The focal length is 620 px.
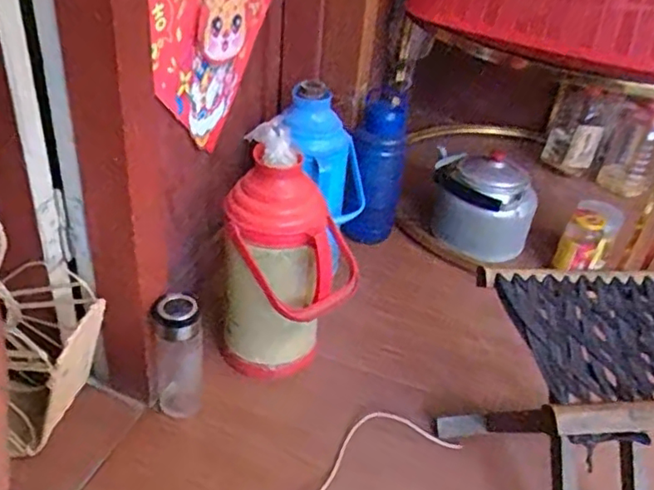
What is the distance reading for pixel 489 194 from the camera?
1.270 metres

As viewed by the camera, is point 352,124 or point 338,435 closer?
point 338,435

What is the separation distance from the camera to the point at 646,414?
59.9cm

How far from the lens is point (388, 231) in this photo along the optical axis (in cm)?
131.5

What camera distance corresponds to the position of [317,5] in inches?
44.59

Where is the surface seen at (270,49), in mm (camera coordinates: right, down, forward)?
(-104, -360, 1140)

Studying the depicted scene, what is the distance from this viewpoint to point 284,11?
1.122 meters

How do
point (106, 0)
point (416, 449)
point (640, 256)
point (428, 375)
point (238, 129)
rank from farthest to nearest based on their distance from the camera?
point (640, 256) → point (238, 129) → point (428, 375) → point (416, 449) → point (106, 0)

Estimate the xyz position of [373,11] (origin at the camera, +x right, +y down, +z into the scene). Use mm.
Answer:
(87, -435, 1150)

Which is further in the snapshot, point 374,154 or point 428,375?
point 374,154

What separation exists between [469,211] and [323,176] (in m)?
0.388

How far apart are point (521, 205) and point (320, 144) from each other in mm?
454

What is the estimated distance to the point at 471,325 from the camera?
1146 mm

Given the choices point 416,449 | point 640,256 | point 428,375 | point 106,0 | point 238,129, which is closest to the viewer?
point 106,0

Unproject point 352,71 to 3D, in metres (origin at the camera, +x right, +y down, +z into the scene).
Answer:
(0.050, -0.337, 1.197)

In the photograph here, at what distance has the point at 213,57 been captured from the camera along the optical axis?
37.01 inches

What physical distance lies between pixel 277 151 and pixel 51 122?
28.0 cm

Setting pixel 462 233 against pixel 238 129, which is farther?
pixel 462 233

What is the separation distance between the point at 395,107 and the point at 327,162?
0.236 m

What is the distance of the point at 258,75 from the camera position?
3.806ft

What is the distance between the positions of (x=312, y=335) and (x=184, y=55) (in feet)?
1.558

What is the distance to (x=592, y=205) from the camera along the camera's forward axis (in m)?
1.384

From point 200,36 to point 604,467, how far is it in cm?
80.1
